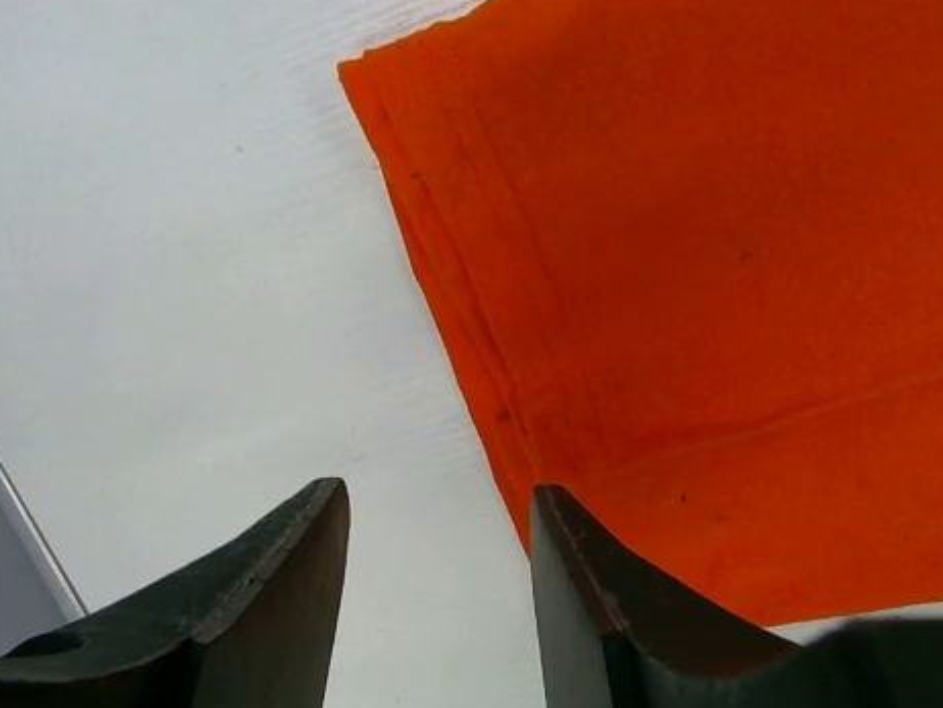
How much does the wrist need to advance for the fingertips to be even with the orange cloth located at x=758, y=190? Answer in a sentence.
Ignoring sideways offset, the orange cloth located at x=758, y=190 is ahead of the fingertips along the gripper's pointing direction by 91 millimeters.
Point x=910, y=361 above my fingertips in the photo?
Yes.
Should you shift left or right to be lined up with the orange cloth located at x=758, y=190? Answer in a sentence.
Relative to the end effector, the orange cloth located at x=758, y=190 falls on the right.
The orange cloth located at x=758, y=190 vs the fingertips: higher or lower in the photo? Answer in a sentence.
In the photo, the orange cloth located at x=758, y=190 appears higher than the fingertips.
